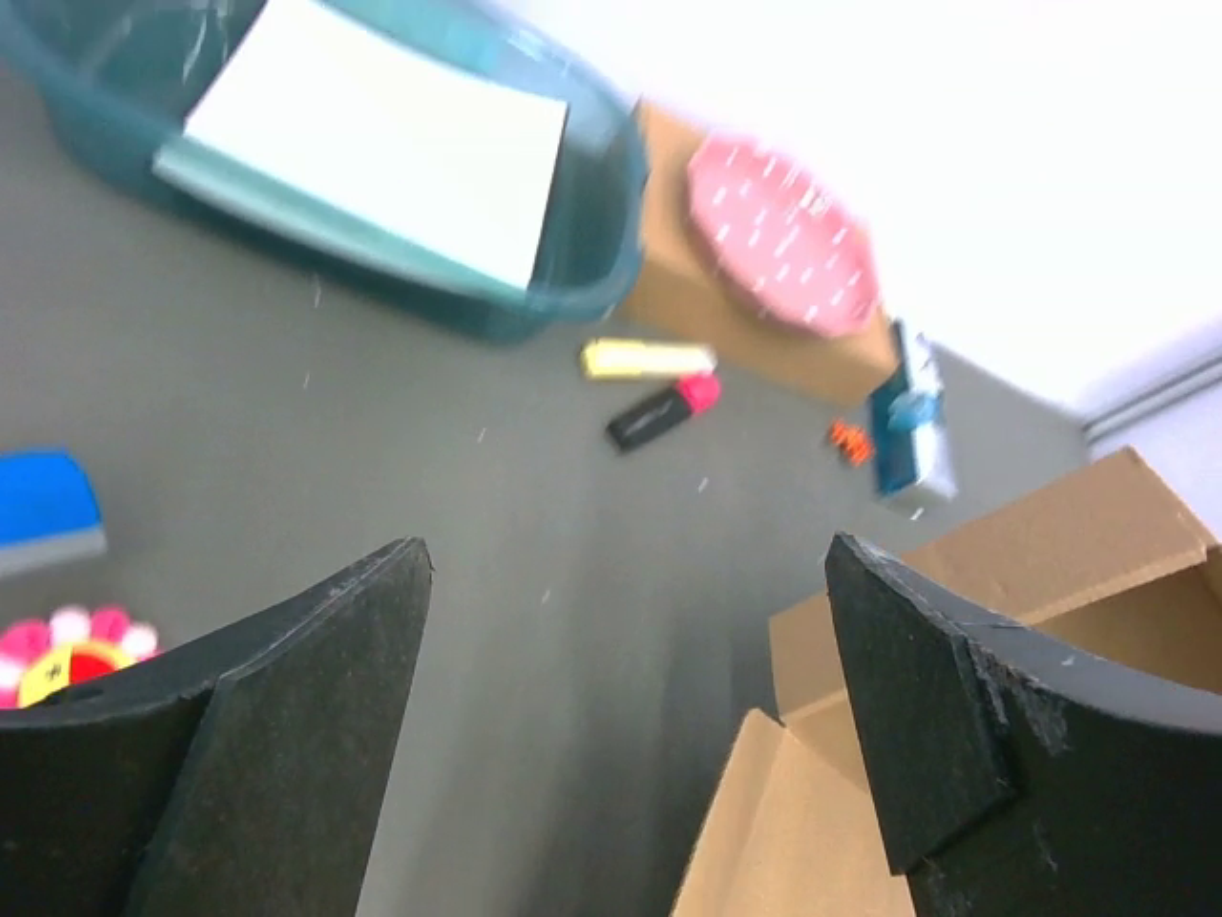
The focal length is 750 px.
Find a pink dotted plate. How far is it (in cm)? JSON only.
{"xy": [783, 239], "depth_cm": 61.6}
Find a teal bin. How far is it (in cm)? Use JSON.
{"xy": [121, 67], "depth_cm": 42.9}
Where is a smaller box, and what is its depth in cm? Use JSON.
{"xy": [680, 297], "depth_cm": 56.3}
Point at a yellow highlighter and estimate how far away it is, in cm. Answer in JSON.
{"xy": [608, 358], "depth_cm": 52.8}
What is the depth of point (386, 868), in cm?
33.0
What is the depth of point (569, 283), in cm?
52.3
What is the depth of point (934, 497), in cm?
63.9
